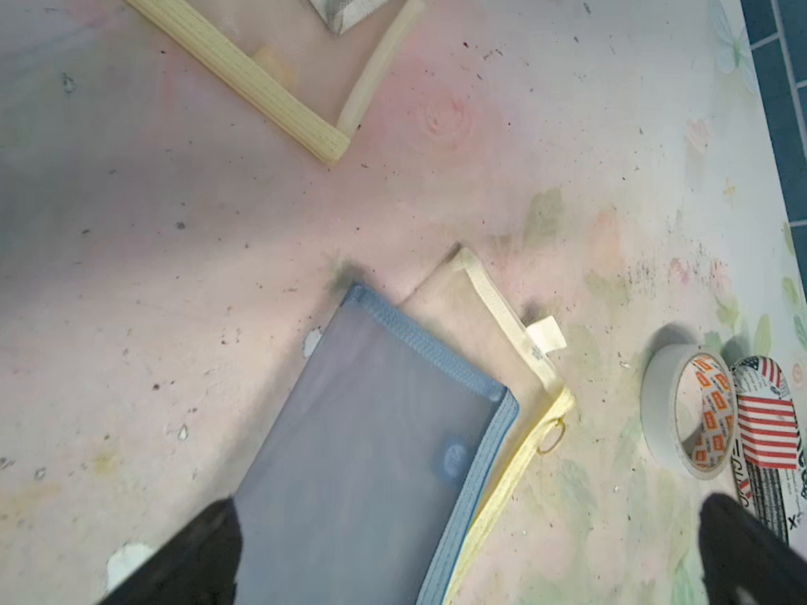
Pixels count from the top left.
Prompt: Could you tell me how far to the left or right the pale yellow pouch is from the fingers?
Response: left by 0.7 cm

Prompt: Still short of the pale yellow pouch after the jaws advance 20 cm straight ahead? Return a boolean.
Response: false

